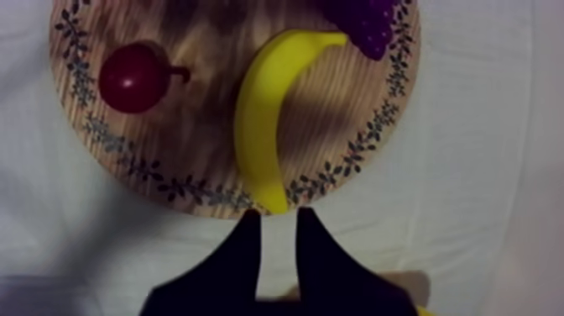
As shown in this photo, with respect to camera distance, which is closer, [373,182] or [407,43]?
[407,43]

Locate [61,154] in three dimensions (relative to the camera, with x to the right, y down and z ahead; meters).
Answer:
(-0.183, -0.004, 0.213)

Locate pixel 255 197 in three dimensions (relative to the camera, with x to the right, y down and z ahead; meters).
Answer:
(-0.026, 0.028, 0.238)

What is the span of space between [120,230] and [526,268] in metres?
0.519

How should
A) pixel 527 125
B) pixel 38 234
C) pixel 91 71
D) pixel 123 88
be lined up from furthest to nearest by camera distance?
pixel 527 125, pixel 38 234, pixel 91 71, pixel 123 88

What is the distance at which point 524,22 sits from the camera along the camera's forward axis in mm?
305

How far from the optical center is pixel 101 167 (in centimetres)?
22.7

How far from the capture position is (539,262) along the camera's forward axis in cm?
35.1

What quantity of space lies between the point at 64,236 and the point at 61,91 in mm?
127

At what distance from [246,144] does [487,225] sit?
0.347m

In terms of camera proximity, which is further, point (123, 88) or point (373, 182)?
point (373, 182)

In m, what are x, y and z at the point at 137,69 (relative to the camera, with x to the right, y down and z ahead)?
(-0.096, -0.056, 0.181)

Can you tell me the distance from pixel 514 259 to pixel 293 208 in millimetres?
374

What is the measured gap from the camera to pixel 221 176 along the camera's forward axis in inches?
9.84

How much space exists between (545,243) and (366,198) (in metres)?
0.297

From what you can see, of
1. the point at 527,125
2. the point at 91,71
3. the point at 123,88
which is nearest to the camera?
the point at 123,88

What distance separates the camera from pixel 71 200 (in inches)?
8.85

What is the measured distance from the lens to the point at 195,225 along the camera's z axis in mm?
262

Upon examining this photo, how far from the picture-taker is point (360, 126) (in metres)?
0.269

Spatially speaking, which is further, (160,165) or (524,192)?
(524,192)

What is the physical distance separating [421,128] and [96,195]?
299 millimetres

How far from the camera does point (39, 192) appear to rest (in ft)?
0.703

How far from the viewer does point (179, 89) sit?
230 millimetres
